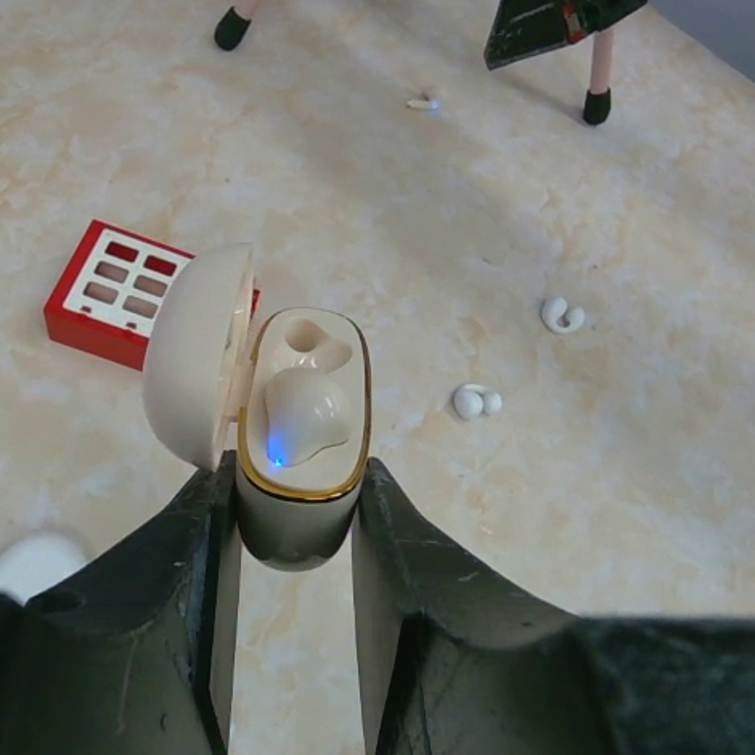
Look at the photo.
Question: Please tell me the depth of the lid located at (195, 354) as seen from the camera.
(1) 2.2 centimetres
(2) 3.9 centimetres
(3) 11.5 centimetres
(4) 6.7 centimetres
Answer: 3

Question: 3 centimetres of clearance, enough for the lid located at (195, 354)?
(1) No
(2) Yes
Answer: 2

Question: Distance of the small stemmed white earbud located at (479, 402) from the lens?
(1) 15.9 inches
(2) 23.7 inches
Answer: 1

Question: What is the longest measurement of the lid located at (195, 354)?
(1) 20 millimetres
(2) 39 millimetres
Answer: 2

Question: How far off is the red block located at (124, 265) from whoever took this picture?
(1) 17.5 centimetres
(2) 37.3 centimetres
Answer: 2

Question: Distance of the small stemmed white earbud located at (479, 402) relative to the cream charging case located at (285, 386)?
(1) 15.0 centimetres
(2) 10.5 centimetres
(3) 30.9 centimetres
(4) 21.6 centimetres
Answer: 3

